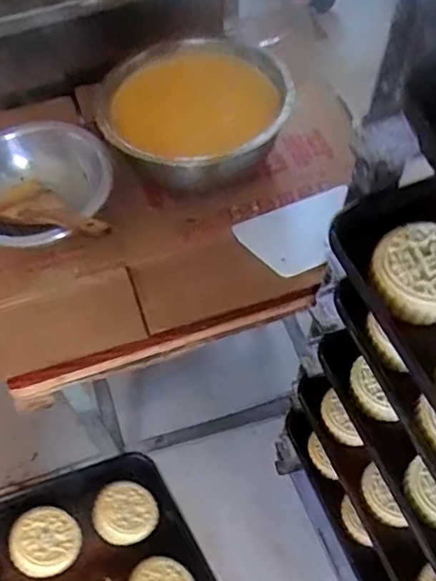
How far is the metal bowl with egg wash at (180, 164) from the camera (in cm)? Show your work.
Edge pixels: (95, 111), (291, 111)
Actual size ~ 23.8 cm
Size in pixels = 291 - 95 = 196 px
Focal length ~ 570 px
Depth = focal length * actual size / size in pixels = 570 * 23.8 / 196 = 69.2 cm
